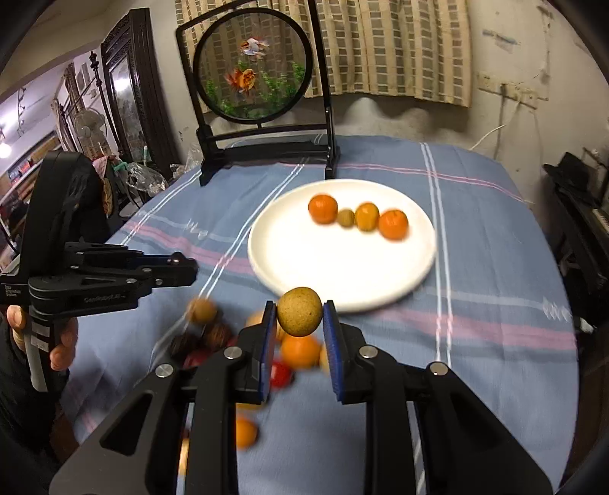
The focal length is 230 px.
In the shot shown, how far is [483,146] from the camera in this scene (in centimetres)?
76.8

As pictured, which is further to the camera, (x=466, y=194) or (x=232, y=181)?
(x=232, y=181)

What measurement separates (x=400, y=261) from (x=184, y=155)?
68.99 inches

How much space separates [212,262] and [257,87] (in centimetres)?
39.7

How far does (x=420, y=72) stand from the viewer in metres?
0.606

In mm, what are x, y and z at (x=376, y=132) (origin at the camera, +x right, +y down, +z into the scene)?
(364, -563, 996)

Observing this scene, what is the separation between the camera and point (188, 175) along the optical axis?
621 millimetres

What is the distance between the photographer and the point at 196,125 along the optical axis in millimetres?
1318

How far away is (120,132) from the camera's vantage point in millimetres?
1297

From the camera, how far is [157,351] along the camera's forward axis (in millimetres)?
236

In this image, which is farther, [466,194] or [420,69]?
[420,69]

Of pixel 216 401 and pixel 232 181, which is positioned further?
pixel 232 181

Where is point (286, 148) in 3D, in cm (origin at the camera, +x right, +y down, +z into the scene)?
(-3.8, -24.1, 52.7)

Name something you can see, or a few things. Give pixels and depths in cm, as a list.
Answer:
- black stand [263, 152]: 54.9 cm
- yellow-brown speckled fruit [300, 312]: 11.2 cm

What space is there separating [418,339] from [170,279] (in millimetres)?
241

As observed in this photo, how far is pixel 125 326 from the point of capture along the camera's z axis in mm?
271

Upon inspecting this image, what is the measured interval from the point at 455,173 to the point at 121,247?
57.2 cm

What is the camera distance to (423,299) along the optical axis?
242 mm
